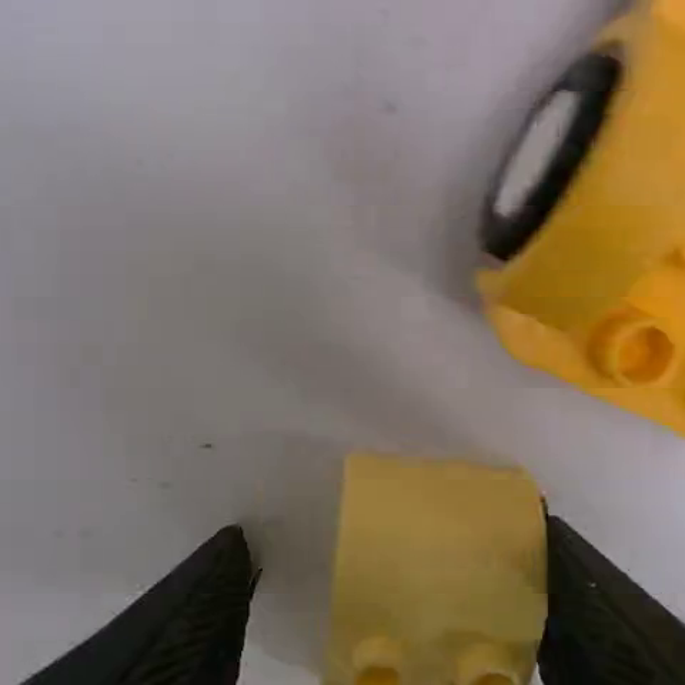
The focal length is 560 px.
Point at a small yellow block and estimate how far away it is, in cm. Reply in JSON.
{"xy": [437, 558], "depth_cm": 7.8}
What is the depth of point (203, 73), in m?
0.08
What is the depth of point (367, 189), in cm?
8.2
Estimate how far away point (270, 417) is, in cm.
9.1
